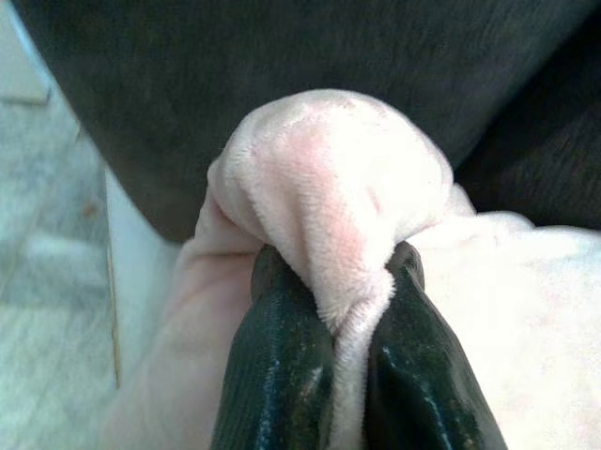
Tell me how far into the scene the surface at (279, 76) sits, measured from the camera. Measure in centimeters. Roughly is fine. 14 centimeters.
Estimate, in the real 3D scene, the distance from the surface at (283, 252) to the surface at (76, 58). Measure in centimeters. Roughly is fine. 14 centimeters.
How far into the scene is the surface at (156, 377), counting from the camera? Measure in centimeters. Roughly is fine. 11 centimeters.
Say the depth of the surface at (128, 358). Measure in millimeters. 354 millimeters.
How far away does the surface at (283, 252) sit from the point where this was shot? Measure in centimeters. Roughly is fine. 7 centimeters.
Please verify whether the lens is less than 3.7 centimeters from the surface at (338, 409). No.
